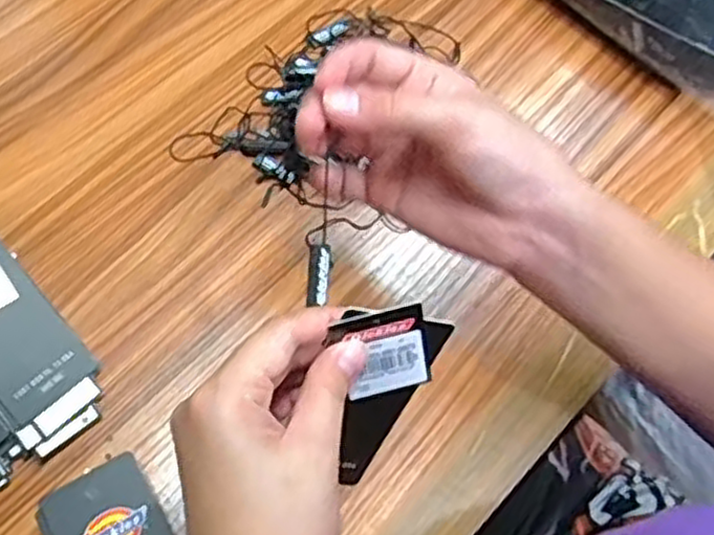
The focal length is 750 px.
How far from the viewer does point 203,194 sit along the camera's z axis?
1.460ft

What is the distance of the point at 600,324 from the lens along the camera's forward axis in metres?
0.34

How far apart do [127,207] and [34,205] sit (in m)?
0.06

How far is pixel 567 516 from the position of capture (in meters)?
0.50

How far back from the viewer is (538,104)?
0.50 meters

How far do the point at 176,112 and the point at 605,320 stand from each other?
27.4 centimetres

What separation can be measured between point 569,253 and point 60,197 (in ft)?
0.93

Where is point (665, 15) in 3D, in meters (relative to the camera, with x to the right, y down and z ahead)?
(0.185, -0.157, 0.485)

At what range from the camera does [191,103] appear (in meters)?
0.46

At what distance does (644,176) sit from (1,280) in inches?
15.29

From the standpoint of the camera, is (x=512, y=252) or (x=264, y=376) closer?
(x=264, y=376)

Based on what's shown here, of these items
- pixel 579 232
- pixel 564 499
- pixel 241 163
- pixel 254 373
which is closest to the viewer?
pixel 254 373

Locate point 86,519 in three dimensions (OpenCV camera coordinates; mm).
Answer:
(-129, 119, 351)

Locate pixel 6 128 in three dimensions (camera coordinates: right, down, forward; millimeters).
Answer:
(-216, -86, 433)

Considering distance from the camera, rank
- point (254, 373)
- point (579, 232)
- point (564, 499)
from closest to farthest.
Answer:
point (254, 373) < point (579, 232) < point (564, 499)

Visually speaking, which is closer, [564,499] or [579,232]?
[579,232]

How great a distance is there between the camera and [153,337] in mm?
409

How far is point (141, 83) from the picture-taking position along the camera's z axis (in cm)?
46.0

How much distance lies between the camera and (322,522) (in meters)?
0.26

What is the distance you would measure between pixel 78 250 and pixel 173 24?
16.8 cm

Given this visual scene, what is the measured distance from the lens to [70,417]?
1.249 feet

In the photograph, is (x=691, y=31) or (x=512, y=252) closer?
(x=512, y=252)

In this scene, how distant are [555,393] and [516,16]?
25.7 centimetres
